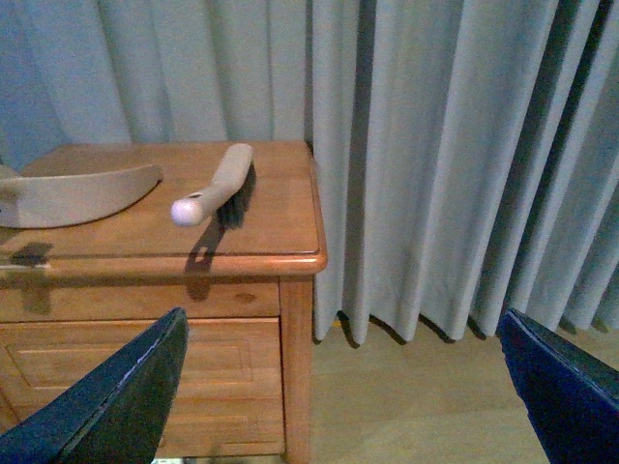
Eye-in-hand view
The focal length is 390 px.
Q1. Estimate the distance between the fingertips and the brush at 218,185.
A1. 32.0 cm

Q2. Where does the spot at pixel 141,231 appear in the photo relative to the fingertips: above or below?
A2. above

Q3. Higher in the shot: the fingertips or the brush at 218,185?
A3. the brush at 218,185

